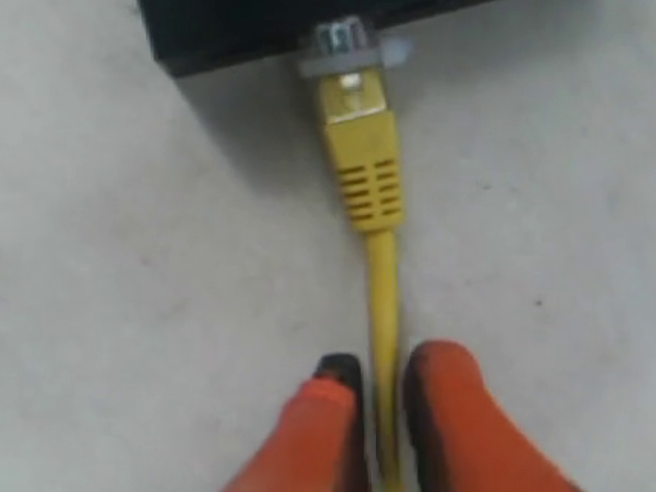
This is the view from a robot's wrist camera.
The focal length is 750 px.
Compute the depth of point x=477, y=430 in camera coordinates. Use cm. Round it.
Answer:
9
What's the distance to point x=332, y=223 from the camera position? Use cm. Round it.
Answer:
14
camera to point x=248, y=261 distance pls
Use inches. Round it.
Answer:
5
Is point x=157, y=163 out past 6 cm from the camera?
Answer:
yes
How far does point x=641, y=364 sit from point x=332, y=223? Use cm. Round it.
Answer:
7
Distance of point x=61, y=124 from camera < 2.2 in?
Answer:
no
